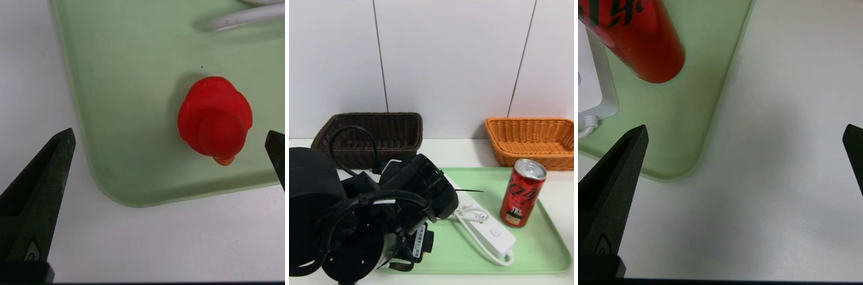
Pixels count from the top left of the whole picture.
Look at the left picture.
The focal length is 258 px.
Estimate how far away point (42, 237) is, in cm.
8.4
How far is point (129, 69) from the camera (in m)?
0.177
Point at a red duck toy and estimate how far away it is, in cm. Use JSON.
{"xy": [214, 119], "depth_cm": 14.4}
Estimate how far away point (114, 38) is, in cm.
17.5
